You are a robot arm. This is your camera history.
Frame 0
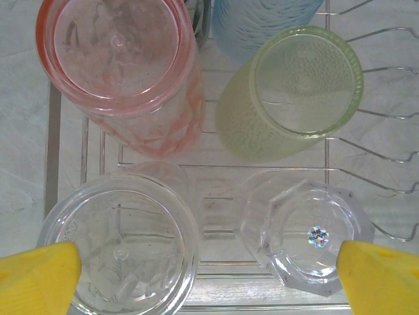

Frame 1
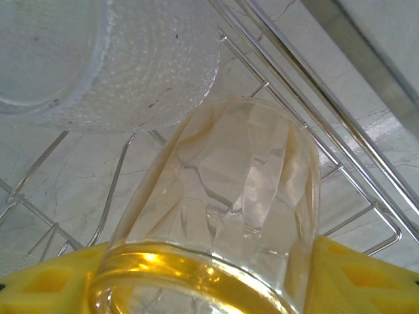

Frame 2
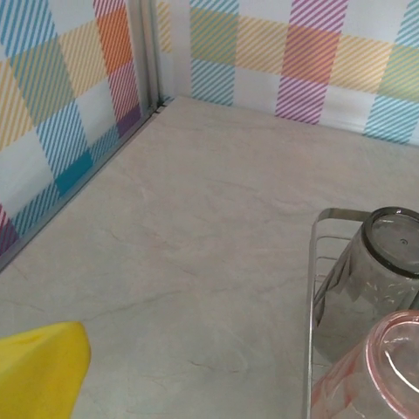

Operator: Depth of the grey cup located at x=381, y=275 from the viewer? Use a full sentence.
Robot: The grey cup located at x=381, y=275 lies at roughly 22.1 cm from the camera.
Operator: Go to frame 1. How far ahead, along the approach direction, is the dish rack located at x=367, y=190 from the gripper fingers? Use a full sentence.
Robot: Along the gripper's pointing direction, the dish rack located at x=367, y=190 lies ahead of the fingertips by 7.3 cm.
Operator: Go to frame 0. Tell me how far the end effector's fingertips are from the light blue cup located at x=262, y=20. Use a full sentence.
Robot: The distance from the fingertips to the light blue cup located at x=262, y=20 is 15.4 cm.
